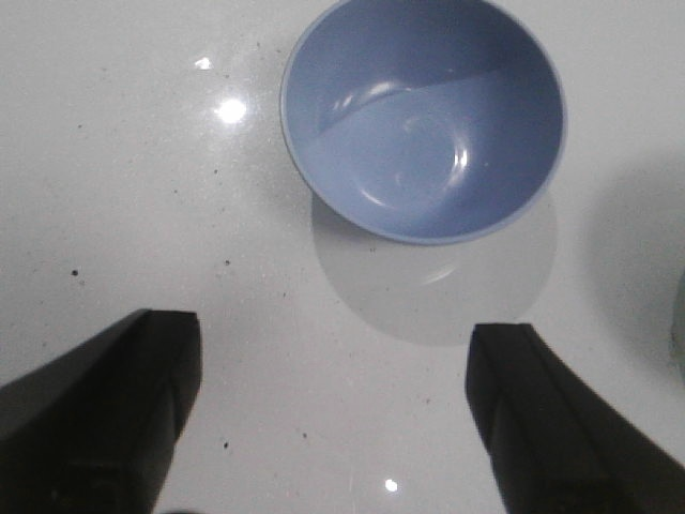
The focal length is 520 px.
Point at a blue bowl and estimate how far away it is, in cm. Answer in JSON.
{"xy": [422, 106], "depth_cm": 30.2}
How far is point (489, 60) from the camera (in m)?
0.281
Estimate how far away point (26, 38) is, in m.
0.313
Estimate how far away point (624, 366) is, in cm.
27.0
